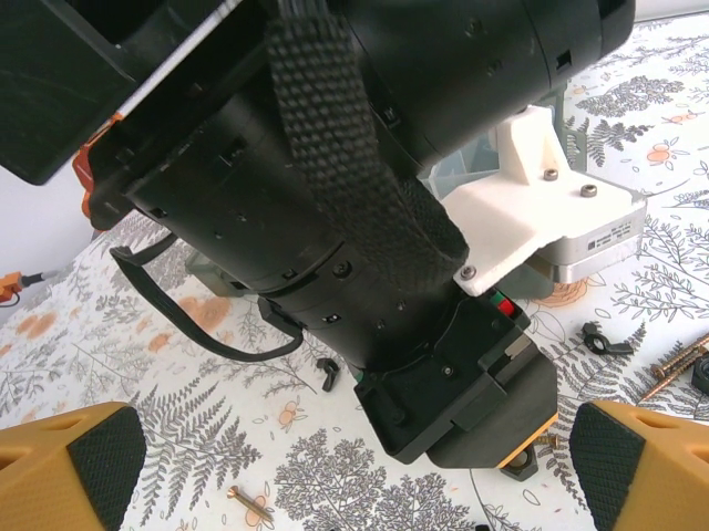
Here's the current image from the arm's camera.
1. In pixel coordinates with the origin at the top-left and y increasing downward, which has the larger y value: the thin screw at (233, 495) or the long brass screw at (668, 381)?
the thin screw
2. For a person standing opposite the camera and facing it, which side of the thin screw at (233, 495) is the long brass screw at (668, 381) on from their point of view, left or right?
left
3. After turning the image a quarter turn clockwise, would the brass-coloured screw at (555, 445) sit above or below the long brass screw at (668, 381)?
above
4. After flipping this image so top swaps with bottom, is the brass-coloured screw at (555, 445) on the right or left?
right
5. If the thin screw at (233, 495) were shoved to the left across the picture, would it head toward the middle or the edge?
the edge
